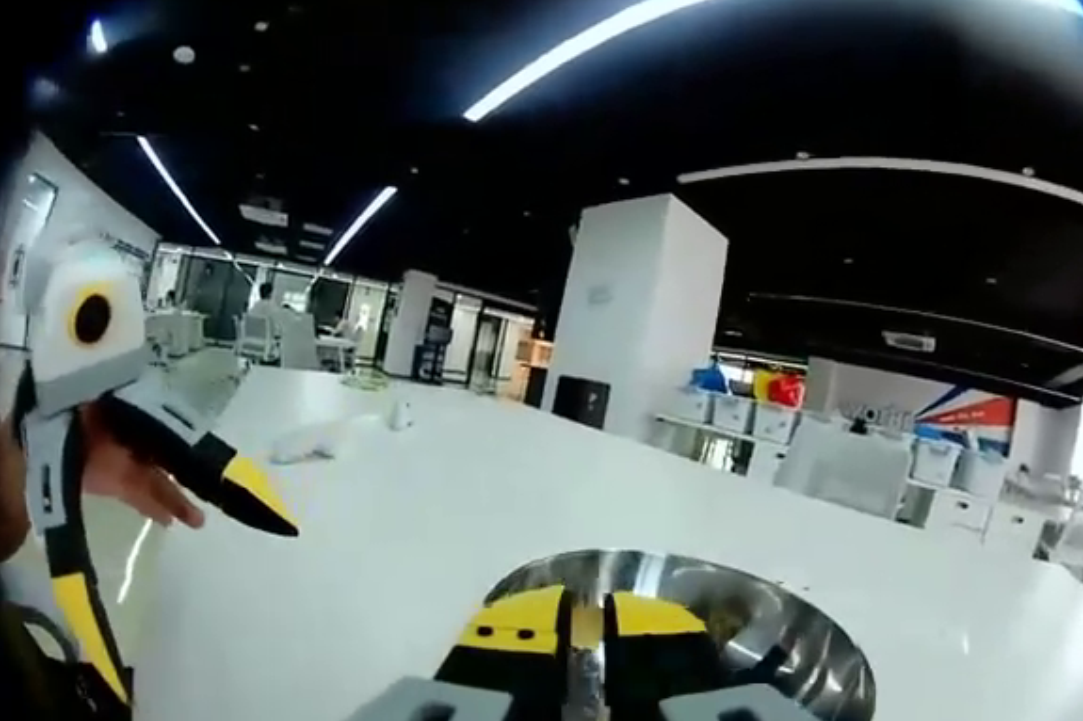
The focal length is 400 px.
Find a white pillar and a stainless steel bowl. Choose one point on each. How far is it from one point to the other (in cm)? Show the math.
White pillar: at (646, 273), depth ~ 301.5 cm
Stainless steel bowl: at (754, 618), depth ~ 19.0 cm
Gap in the image plane ~ 119.3 cm
Depth gap = 301.5 - 19.0 = 282.5 cm
Distance = sqrt(gap in the image plane**2 + depth gap**2) = sqrt(119.3**2 + 282.5**2) = 306.7 cm
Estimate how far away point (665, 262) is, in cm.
298.6
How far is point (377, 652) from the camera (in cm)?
19.7
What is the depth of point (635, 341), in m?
3.012
